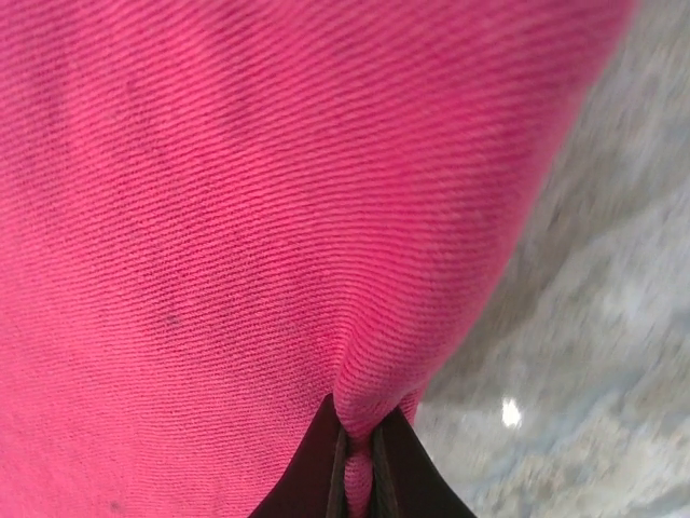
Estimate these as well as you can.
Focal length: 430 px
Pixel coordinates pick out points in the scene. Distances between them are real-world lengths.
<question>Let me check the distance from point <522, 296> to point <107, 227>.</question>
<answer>Around 9.0 centimeters</answer>
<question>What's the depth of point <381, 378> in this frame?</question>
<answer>Around 8.0 centimeters</answer>
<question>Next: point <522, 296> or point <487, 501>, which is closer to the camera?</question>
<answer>Point <522, 296></answer>
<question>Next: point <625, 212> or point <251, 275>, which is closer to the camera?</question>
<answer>Point <625, 212></answer>
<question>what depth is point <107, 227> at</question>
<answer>Around 9.5 centimeters</answer>
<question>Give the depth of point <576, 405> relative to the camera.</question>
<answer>Around 8.7 centimeters</answer>
